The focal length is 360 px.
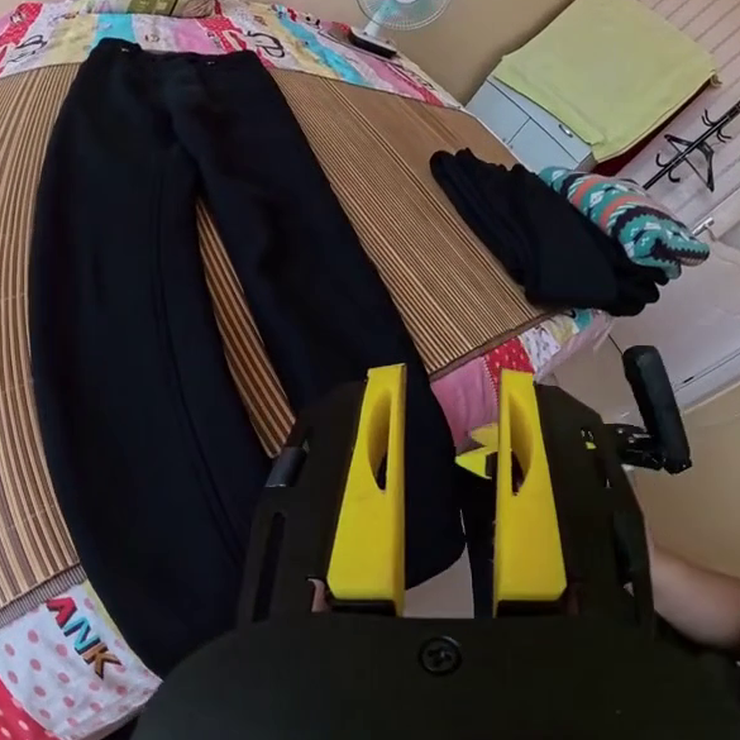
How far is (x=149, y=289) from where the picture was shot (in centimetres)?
26.6

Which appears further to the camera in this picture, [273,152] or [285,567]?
[273,152]

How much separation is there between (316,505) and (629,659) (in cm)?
7.0

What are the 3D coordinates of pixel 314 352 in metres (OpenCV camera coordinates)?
(-0.046, -0.014, 0.294)

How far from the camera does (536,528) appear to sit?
6.5 centimetres

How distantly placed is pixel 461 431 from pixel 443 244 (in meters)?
0.298

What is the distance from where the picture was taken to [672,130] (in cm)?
118.9

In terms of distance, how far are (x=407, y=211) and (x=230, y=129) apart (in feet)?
0.955

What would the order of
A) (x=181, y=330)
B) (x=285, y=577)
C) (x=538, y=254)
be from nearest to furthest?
1. (x=285, y=577)
2. (x=181, y=330)
3. (x=538, y=254)

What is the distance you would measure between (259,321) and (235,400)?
0.270 ft

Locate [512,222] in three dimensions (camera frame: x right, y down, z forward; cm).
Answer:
(23.5, -25.8, 54.9)

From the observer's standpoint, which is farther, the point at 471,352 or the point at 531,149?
the point at 531,149

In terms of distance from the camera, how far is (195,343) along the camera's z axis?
252mm

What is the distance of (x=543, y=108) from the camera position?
1446 millimetres

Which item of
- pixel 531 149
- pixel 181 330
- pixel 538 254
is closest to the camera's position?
pixel 181 330

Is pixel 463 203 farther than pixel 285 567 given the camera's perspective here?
Yes

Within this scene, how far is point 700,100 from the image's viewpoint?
0.996 m

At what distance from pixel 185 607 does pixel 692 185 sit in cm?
243.2

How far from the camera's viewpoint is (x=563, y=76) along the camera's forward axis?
132.8 centimetres

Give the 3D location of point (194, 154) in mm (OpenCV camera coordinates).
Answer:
(-219, -246, 360)

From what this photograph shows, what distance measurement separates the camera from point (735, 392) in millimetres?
983

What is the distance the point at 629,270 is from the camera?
0.578 m

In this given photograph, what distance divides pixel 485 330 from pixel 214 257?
0.329m
